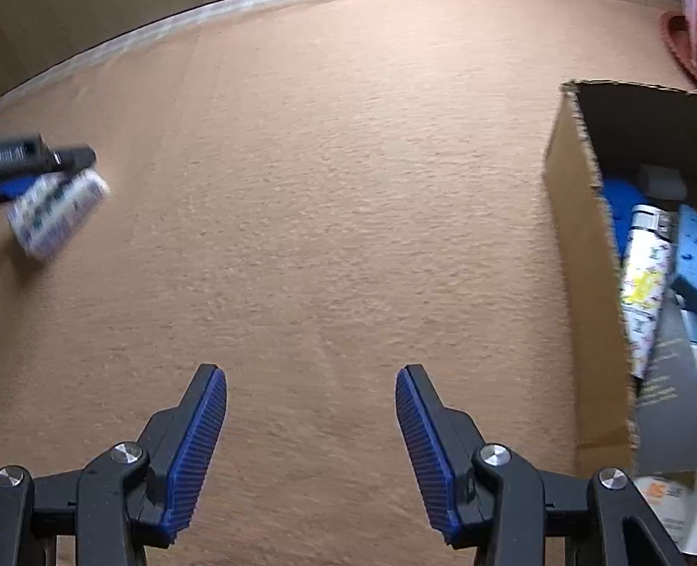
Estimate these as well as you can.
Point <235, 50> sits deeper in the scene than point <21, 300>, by 2.5 inches.
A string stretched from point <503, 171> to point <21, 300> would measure 13.5 inches.
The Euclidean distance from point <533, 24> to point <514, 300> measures 9.5 inches.
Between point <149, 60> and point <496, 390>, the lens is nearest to point <496, 390>.
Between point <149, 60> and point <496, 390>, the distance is 15.7 inches.
